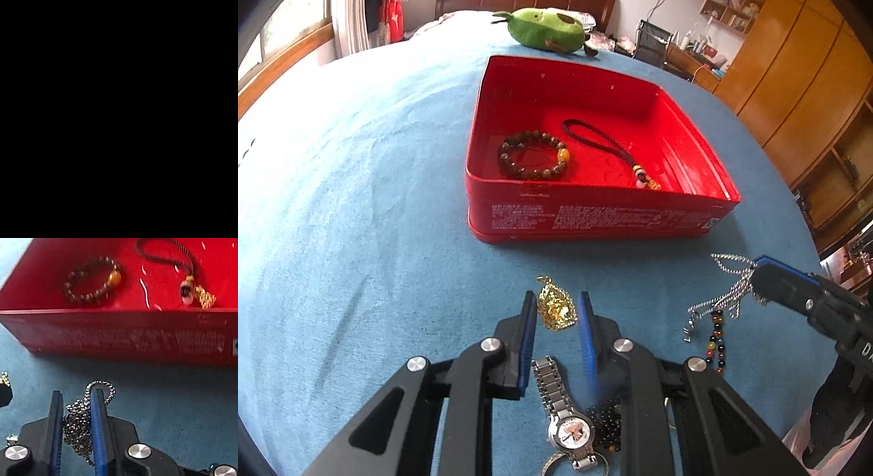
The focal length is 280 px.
The distance from the camera to the surface at (197,455) comes out to 186 mm.
The distance separating the surface at (234,245) and the surface at (197,455) is roughly 220 mm.
The range from the camera to the surface at (152,470) is 73 mm.
The depth of the surface at (209,430) is 192 mm.
The range from the camera to the surface at (36,291) is 307 mm.
